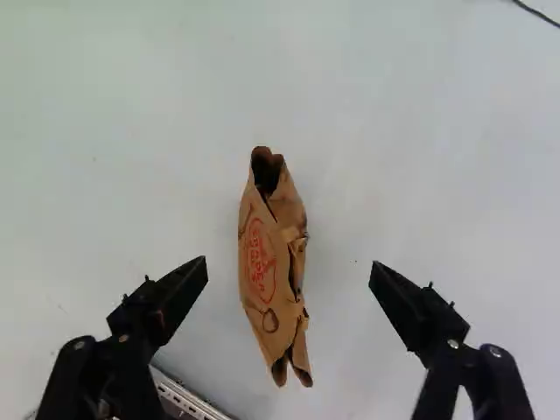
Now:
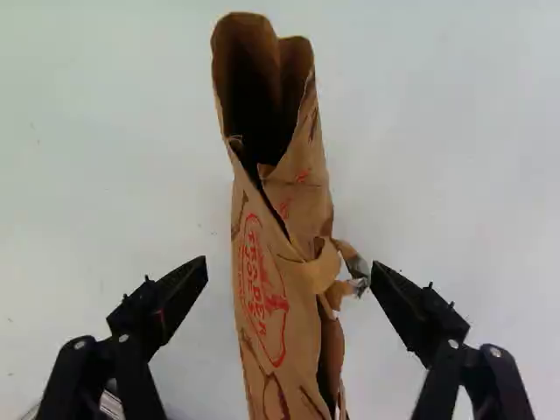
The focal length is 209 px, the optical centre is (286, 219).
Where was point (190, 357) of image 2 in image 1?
[204, 331]
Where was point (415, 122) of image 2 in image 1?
[361, 161]
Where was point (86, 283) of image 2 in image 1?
[127, 275]
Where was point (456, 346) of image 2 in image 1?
on the gripper
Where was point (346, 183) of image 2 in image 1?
[317, 201]
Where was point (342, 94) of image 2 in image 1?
[312, 143]
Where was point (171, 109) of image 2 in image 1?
[198, 152]
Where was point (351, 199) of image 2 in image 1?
[320, 212]
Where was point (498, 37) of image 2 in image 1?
[415, 105]
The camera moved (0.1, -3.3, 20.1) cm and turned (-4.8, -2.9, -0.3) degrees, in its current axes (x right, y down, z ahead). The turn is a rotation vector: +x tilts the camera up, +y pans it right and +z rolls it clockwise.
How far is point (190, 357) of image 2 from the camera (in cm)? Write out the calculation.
Match in image 1: (204, 331)
Lens distortion: small
With the camera's turn undone = (204, 331) rotated by (4.8, 2.9, 0.3) degrees = (218, 307)
Parallax in y = 307 - 357 = -50 px
Pixels from centre = 307 - 219 = 88 px
Depth = (focal length * move down - pixels from centre * move ahead) / parallax = (209 * (-3.3) - 88 * 20.1) / (-50) = (-689.7 - 1768.8) / (-50) = -2458.5 / (-50) = 49.2 cm
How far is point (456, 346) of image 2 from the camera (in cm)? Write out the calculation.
Match in image 1: it moves with the camera, so can't triangulate
Depth by eye ≈ 10.3 cm
